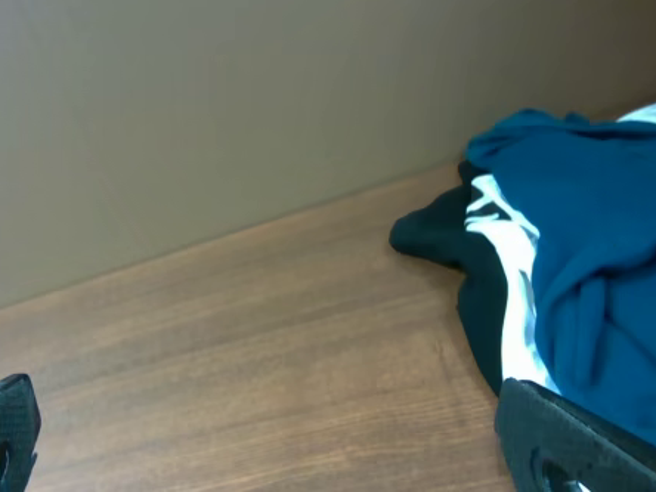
Distance from the claw tips to the black garment at (x=432, y=235) is estimated at thirty-seven centimetres.
